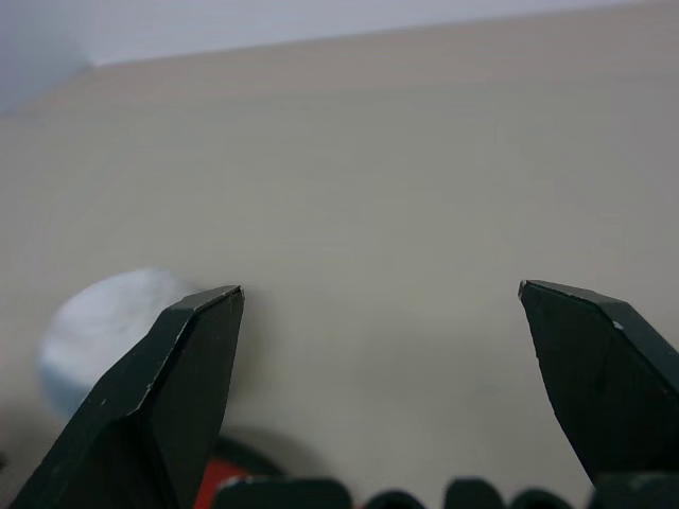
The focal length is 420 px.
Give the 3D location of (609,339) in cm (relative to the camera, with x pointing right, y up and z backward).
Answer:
(4.7, -1.5, -7.0)

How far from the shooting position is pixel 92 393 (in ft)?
0.199

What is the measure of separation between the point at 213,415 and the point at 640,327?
0.252 ft

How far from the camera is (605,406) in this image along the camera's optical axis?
7.1 cm

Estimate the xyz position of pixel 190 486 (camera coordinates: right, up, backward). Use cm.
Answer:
(-2.3, -3.8, -6.8)

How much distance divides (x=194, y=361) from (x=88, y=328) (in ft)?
0.491

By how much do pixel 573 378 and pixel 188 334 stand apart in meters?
0.072

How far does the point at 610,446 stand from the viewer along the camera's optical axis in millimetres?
70

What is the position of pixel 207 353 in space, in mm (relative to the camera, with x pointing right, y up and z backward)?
(-23, -18, -76)

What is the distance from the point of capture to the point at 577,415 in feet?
0.256

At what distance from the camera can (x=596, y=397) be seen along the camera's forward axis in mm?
73

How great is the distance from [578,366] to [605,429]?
12 mm

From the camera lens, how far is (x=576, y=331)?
0.079 m

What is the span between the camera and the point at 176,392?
0.065 meters

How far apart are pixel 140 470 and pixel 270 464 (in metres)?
0.114

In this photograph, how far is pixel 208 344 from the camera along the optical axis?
7.7cm

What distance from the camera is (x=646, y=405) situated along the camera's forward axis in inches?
2.47
